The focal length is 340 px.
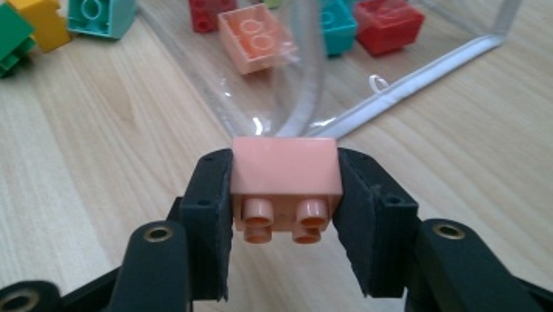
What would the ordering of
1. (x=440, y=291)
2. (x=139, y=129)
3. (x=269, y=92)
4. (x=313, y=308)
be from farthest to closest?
(x=269, y=92) > (x=139, y=129) > (x=313, y=308) > (x=440, y=291)

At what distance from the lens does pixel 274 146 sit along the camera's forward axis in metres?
0.09

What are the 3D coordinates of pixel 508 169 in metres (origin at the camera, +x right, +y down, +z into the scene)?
(0.120, 0.007, 0.182)

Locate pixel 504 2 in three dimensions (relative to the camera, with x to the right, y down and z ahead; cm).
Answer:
(14.4, -9.8, 22.2)

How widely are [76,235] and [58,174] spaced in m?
0.04

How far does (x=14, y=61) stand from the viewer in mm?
185

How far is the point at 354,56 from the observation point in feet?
0.73

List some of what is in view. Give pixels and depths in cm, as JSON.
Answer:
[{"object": "pink brick", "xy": [285, 177], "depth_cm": 8.5}]

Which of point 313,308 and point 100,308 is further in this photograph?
point 313,308

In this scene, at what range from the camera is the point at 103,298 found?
0.06 metres

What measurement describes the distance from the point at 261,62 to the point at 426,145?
0.10 metres

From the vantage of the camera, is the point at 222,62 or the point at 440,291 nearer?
the point at 440,291

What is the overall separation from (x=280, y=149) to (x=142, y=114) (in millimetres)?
126

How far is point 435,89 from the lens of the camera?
0.695 ft

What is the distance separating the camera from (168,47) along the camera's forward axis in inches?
8.67

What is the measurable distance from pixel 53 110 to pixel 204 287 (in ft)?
0.55

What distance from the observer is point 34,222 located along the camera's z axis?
0.15 meters

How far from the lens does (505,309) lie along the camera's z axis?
0.165 feet
